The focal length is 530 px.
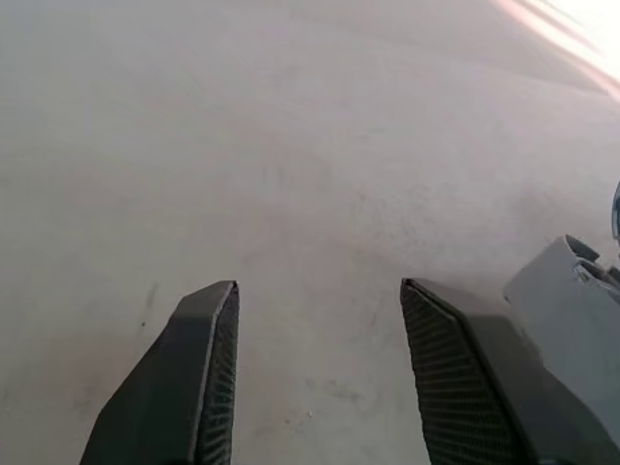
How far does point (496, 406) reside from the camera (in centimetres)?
6.4

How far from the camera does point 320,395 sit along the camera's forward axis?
0.154 meters

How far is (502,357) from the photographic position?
7.0cm

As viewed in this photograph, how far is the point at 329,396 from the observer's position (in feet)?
0.508

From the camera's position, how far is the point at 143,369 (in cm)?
6.8

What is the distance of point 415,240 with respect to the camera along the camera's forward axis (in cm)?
22.9

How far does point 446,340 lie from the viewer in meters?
0.080

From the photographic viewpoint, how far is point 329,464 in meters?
0.140

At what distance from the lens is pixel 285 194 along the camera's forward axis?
212mm
